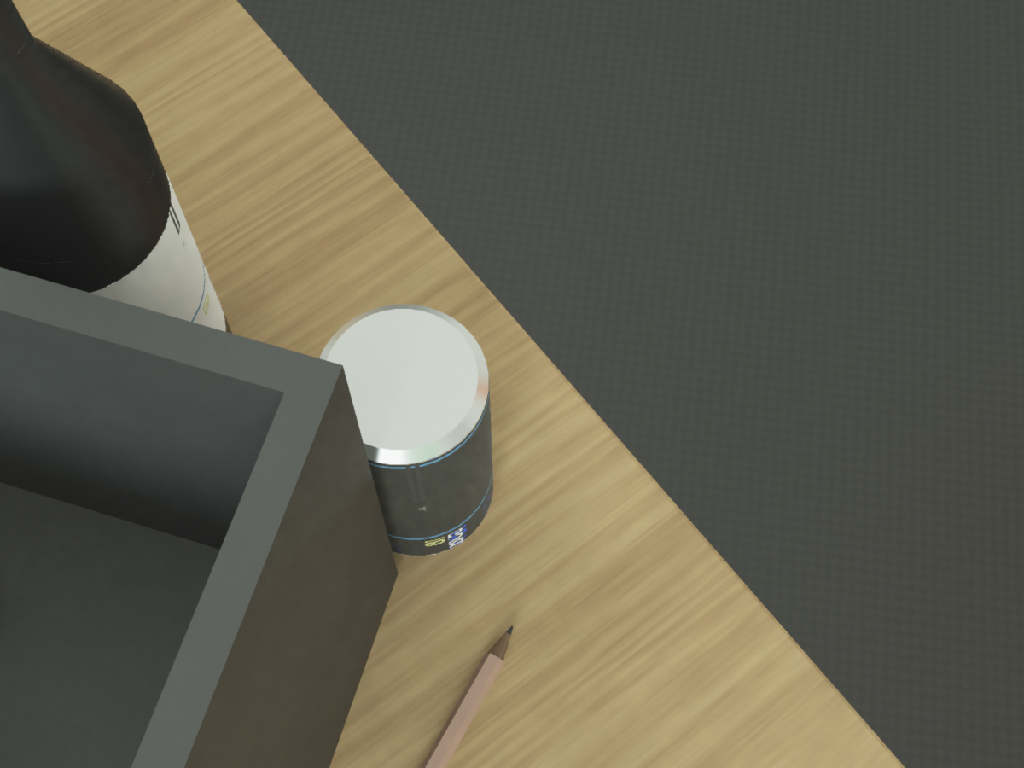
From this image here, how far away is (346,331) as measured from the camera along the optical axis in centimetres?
54.2

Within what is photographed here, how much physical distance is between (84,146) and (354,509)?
15.2 cm

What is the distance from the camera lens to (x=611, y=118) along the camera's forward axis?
1828 mm

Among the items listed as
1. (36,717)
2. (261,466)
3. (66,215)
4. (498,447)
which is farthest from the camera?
(498,447)

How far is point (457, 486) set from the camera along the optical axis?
1.859 feet

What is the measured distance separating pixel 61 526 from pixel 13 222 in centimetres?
20.1

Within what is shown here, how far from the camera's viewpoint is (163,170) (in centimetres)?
52.7

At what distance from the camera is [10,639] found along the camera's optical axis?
61.5 centimetres

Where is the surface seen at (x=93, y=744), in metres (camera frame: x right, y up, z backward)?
(-0.175, -0.151, -0.597)

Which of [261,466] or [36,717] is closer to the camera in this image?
[261,466]

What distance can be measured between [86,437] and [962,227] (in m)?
1.436

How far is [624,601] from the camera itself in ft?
2.049

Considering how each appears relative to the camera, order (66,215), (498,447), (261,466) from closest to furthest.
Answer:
(261,466)
(66,215)
(498,447)

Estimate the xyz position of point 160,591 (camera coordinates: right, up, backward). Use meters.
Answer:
(-0.153, -0.091, -0.624)

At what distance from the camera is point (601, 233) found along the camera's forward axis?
69.27 inches

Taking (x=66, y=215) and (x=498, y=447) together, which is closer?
(x=66, y=215)

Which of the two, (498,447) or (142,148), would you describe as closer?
(142,148)

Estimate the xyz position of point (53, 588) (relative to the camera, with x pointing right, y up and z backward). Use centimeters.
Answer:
(-20.0, -8.9, -62.4)

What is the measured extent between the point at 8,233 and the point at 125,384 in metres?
0.069

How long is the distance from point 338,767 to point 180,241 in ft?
0.742

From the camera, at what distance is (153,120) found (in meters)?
0.727

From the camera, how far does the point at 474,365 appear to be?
0.536 meters

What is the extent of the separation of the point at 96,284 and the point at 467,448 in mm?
148
